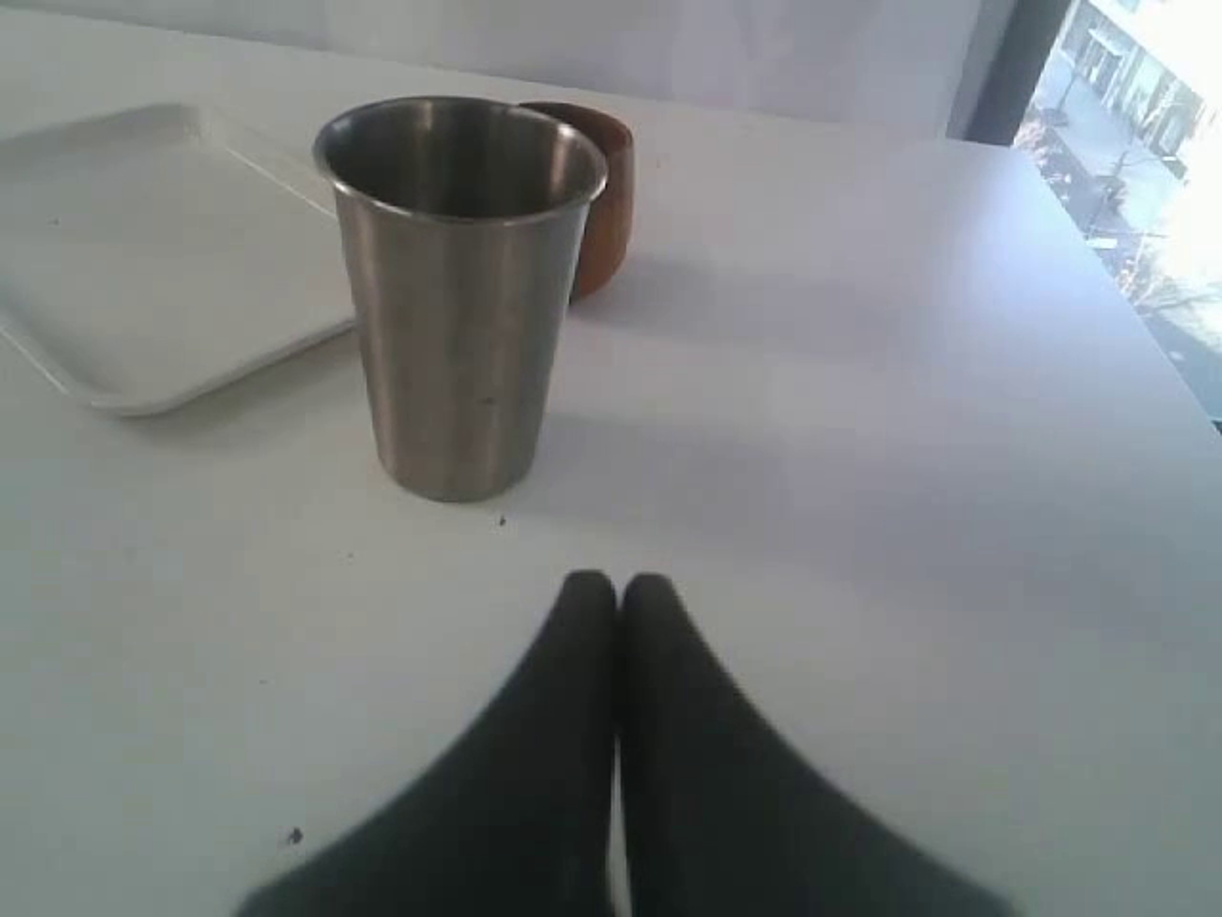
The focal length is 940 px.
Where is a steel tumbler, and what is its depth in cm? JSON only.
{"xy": [464, 287], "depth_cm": 26.6}
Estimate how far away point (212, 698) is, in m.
0.275
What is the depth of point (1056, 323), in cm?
50.7
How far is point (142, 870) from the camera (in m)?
0.235
